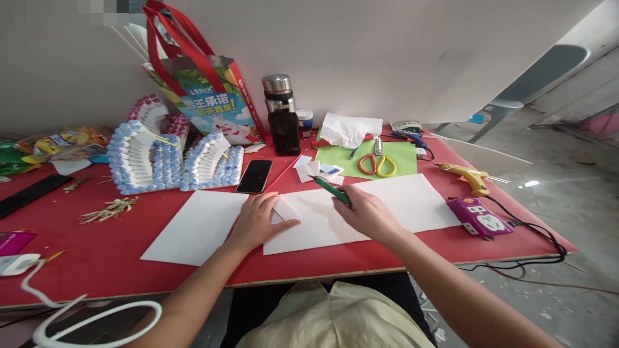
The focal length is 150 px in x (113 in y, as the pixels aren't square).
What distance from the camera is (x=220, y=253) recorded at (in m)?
0.26

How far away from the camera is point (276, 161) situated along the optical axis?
0.47 meters

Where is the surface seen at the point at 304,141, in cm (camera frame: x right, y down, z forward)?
(-1.2, -15.8, 54.5)

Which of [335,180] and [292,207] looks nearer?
[292,207]

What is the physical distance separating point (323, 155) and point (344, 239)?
1.043 feet

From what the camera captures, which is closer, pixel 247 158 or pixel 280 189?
pixel 280 189

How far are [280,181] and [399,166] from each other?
351 millimetres

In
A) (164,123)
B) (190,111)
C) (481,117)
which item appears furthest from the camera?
(481,117)

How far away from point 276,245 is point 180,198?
1.025 ft

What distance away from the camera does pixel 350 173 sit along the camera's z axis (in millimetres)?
426

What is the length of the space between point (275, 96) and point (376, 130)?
13.70 inches

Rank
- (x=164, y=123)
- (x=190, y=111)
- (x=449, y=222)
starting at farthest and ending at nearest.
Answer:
(x=164, y=123), (x=190, y=111), (x=449, y=222)

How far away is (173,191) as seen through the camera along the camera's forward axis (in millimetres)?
402

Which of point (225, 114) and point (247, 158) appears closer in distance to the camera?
point (225, 114)

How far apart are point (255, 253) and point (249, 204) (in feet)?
0.41

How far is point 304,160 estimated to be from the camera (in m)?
0.47

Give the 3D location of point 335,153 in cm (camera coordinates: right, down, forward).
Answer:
(9.0, -9.1, 49.2)

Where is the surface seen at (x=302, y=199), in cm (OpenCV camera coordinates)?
(-1.4, 8.3, 37.5)

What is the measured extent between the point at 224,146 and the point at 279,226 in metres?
0.32

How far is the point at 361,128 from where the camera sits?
1.638 ft

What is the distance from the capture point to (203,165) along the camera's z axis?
1.360 feet

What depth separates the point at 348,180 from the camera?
41.1 centimetres

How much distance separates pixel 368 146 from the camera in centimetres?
49.7
